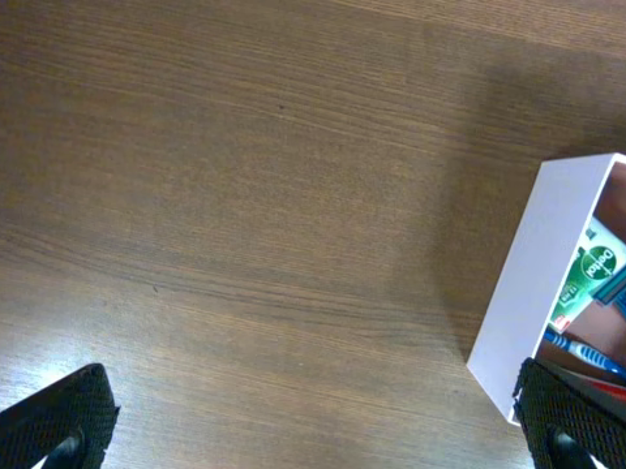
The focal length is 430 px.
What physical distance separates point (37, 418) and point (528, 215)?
358mm

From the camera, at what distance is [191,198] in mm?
376

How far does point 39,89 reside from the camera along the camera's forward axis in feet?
1.230

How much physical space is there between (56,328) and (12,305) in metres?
0.047

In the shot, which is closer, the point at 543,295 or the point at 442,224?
the point at 543,295

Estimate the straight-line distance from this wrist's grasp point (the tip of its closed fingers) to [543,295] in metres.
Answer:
0.246

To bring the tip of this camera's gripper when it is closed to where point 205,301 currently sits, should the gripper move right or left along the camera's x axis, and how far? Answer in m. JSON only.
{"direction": "left", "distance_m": 0.098}

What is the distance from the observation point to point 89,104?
1.225ft

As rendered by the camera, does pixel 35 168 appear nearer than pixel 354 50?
No

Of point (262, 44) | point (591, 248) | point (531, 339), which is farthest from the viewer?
point (262, 44)

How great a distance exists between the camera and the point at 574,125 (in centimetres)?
34.7

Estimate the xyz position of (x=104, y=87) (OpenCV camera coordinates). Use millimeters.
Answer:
(-181, -128, 371)

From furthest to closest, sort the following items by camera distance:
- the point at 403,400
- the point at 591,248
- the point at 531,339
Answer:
the point at 403,400
the point at 591,248
the point at 531,339

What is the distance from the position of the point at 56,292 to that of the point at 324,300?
247mm

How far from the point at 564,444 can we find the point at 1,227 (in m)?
0.458

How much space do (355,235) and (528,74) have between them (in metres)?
0.196

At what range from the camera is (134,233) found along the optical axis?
1.254 feet

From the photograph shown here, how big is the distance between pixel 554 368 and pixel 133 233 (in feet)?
1.199

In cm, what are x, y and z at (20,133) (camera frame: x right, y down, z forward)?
(-26.1, -9.0, 38.0)

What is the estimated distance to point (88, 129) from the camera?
376 mm

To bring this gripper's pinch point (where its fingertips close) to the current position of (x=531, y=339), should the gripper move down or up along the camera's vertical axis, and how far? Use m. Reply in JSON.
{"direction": "down", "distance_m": 0.038}

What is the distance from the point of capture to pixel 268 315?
0.382m

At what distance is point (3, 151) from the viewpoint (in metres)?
0.383

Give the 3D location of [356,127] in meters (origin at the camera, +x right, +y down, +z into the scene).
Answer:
(0.037, -0.091, 0.360)

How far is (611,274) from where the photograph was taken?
33.0 centimetres

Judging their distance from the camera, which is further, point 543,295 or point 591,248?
point 591,248

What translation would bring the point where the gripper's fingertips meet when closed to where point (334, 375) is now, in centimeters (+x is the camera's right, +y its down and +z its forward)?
(1.9, 9.4, 28.8)
